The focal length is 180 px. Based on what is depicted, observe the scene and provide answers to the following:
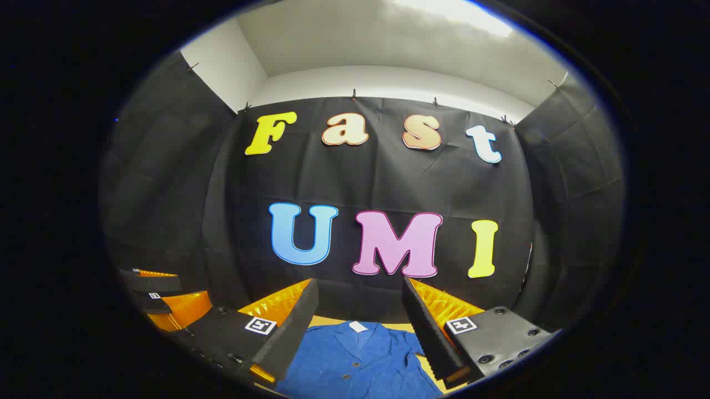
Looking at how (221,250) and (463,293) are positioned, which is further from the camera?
(221,250)

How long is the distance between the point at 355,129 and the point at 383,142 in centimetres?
18.0

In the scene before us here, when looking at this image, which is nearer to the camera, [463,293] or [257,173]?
[463,293]

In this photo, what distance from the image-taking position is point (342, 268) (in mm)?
708

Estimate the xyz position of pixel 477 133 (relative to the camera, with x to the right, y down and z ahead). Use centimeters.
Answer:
(74.2, -49.1, 81.6)

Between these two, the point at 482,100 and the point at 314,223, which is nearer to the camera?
the point at 314,223

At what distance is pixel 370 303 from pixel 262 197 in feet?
2.530

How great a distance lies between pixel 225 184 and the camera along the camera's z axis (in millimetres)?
819

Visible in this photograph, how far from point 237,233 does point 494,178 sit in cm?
140.1

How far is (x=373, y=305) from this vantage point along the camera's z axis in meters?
0.666

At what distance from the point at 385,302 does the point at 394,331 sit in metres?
0.167

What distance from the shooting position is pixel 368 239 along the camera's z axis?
2.342 feet

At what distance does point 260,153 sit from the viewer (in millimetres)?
851

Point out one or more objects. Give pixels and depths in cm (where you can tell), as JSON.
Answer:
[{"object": "buttons", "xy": [356, 364]}, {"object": "collar tag", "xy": [358, 327], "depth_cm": 59.9}]

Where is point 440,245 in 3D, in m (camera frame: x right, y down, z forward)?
(0.354, 0.198, 0.670)

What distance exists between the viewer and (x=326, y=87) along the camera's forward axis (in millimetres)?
1047

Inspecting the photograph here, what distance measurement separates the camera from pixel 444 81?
3.377ft

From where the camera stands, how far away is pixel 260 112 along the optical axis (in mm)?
967
